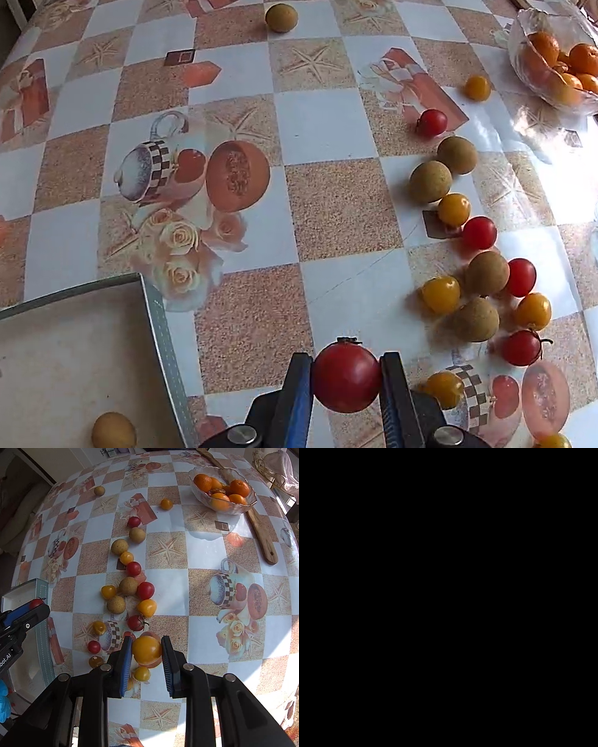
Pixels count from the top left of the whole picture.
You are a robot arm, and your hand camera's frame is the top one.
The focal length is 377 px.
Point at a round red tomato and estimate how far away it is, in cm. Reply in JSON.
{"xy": [346, 379], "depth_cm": 11.4}
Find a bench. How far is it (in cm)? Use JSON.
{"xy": [319, 229], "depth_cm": 21.7}
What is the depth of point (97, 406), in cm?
16.3
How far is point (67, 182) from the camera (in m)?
0.204
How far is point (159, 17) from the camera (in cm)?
26.3
